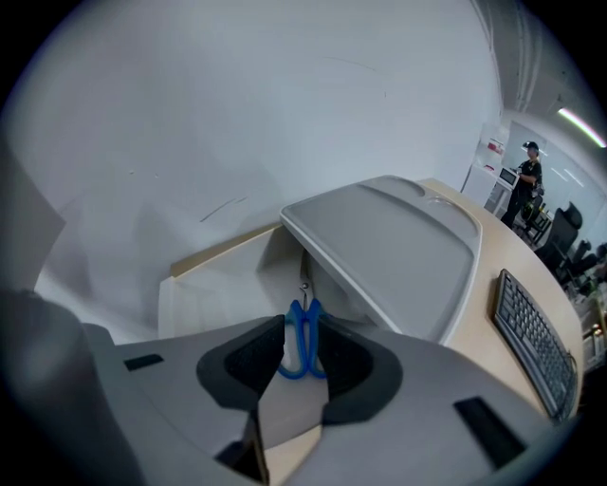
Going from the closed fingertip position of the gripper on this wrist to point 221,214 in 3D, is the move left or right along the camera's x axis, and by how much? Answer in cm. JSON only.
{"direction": "left", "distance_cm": 14.4}

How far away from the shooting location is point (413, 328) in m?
0.067

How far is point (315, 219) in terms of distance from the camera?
146 millimetres

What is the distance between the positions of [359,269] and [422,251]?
0.067 m

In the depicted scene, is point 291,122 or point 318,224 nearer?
point 318,224

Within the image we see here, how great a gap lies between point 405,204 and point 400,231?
2.53 inches

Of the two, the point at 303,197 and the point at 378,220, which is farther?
the point at 303,197

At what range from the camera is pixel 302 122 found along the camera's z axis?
20.2 cm

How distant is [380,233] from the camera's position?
126 mm

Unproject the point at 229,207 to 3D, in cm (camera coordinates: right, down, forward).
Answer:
(-13.4, -7.0, 24.1)

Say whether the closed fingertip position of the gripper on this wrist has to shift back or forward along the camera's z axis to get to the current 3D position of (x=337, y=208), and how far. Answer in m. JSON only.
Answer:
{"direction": "forward", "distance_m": 0.053}

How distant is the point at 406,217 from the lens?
0.464ft

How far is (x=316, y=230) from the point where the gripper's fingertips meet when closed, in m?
0.075

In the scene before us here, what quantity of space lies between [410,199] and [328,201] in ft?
0.390

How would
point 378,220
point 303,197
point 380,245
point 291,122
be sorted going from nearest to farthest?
point 380,245
point 378,220
point 291,122
point 303,197

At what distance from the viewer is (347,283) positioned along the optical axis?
0.095 m

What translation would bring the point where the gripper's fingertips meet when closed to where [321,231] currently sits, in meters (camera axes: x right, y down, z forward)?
(0.024, -0.067, 0.026)

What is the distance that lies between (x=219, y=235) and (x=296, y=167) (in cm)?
20.0

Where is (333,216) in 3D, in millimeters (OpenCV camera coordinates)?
(32, -31, 148)

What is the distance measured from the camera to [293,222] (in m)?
0.144

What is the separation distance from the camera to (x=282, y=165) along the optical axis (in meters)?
0.237

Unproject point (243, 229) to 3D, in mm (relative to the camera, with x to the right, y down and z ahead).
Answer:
(-121, -33, 275)

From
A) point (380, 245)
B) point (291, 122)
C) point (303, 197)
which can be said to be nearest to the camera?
point (380, 245)

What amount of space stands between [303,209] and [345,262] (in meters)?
0.085

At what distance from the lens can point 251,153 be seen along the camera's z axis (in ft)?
0.663

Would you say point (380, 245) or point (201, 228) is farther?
point (201, 228)

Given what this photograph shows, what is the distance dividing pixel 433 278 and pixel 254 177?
0.904 ft
